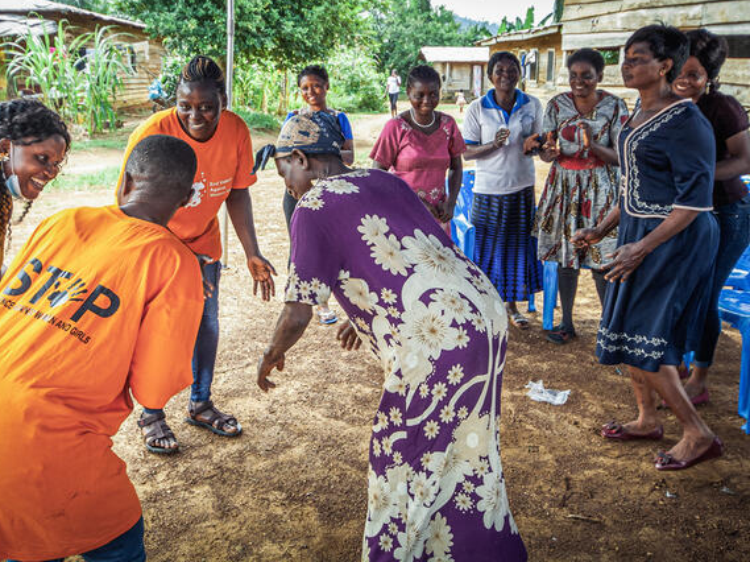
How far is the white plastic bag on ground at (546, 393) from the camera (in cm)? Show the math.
Endpoints: (525, 386), (567, 400)
Real span: about 26.6 cm
Span in pixels = sqrt((567 - 525)^2 + (400 - 386)^2) = 44 px
Focal length: about 620 px
Depth = focal length * real span / span in pixels = 620 * 26.6 / 44 = 374.8 cm
